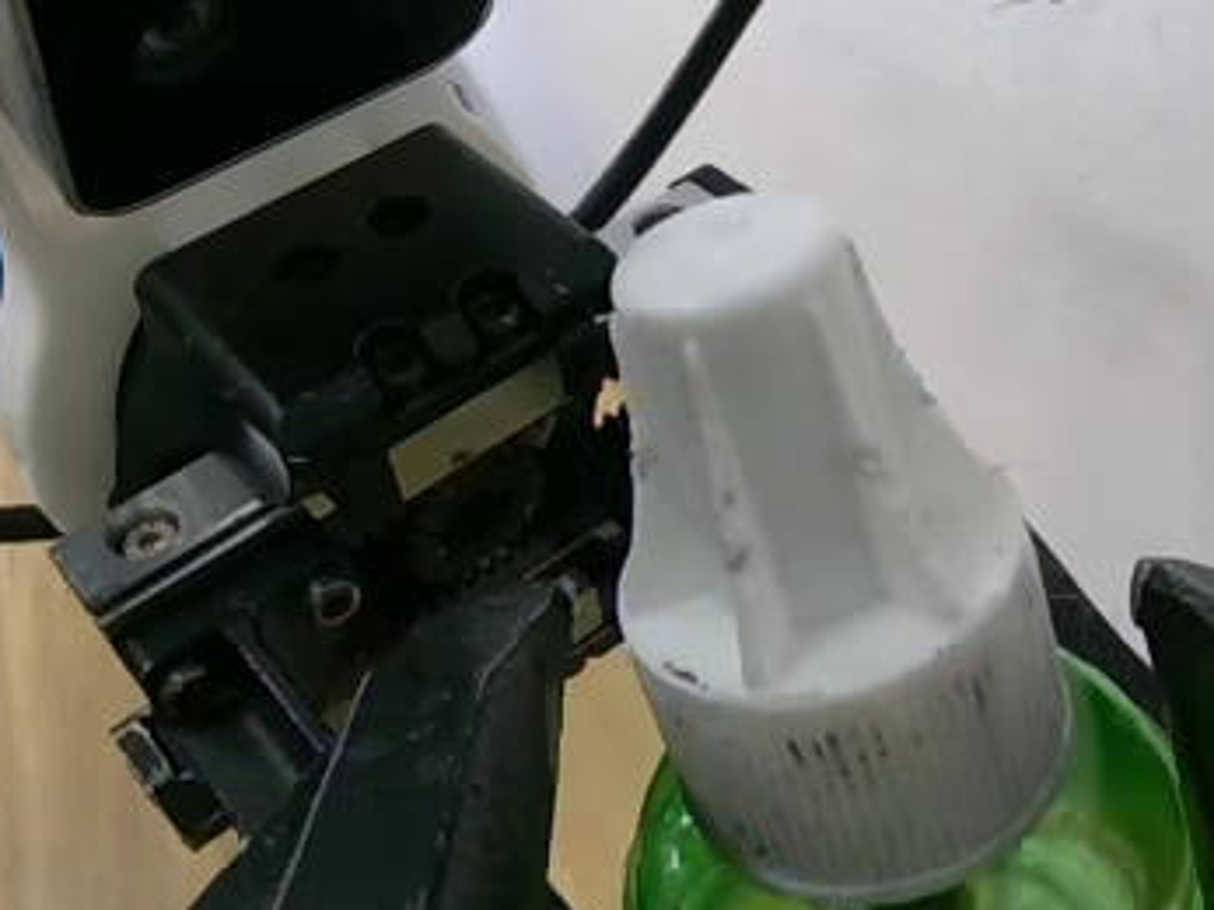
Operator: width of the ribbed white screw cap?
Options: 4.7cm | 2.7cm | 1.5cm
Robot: 2.7cm
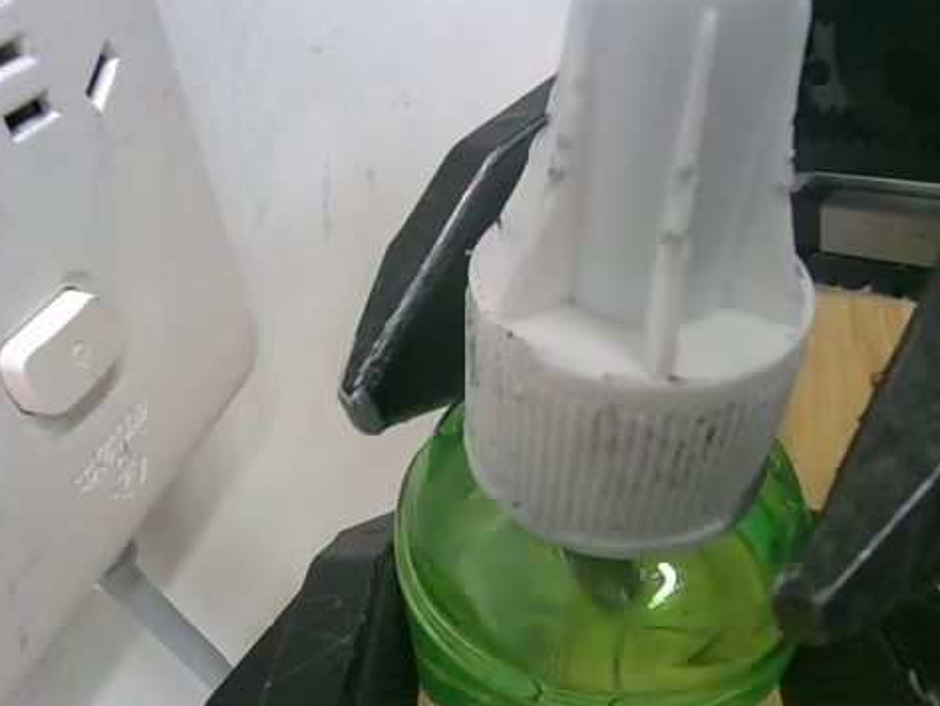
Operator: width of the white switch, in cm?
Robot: 1.3cm.
